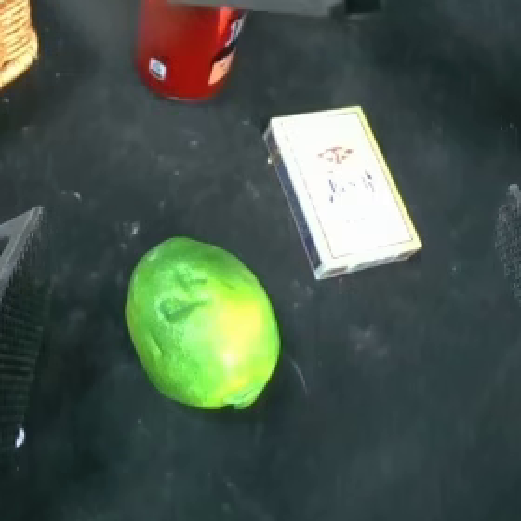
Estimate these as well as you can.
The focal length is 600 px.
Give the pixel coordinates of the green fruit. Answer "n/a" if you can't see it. <201, 324>
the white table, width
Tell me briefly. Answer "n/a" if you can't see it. n/a
